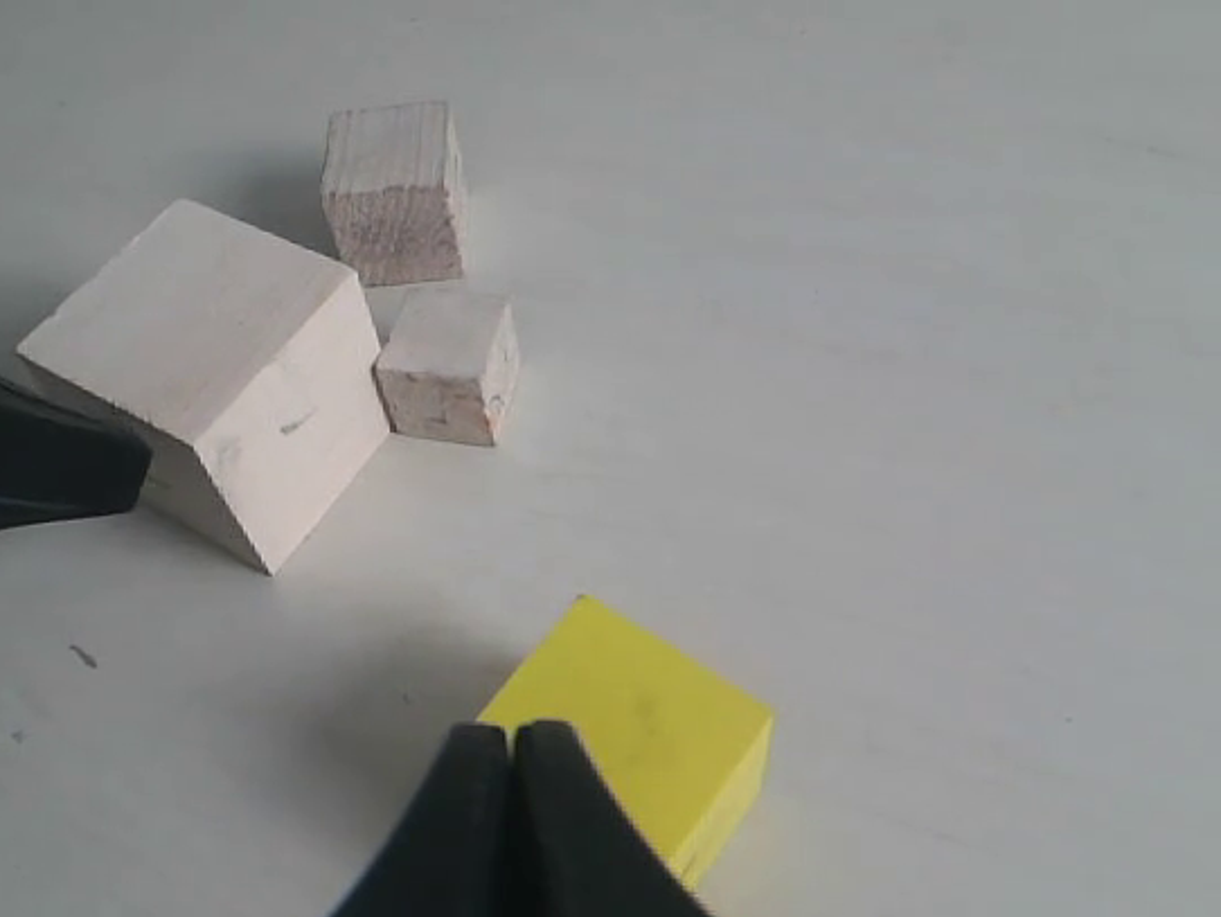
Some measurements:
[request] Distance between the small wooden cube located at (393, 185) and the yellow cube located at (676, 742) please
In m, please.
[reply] approx. 0.243m
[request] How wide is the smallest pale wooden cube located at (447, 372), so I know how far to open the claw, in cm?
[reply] approx. 5.2cm
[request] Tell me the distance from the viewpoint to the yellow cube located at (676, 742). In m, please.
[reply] approx. 0.275m
